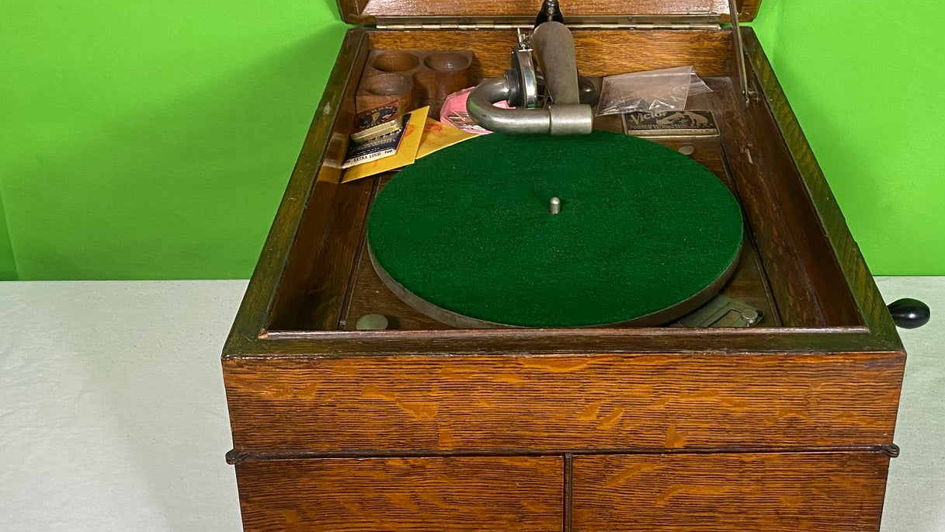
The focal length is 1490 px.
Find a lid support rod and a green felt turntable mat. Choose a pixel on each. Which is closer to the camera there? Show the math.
Lid support rod: at (734, 20), depth: about 129.9 cm
Green felt turntable mat: at (569, 252), depth: about 108.0 cm
Depths: 108.0 < 129.9
Closer to the camera: green felt turntable mat
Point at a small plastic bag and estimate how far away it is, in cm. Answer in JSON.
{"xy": [647, 91], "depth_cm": 132.6}
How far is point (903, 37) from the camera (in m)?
1.435
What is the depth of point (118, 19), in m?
1.404
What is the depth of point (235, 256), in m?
1.534
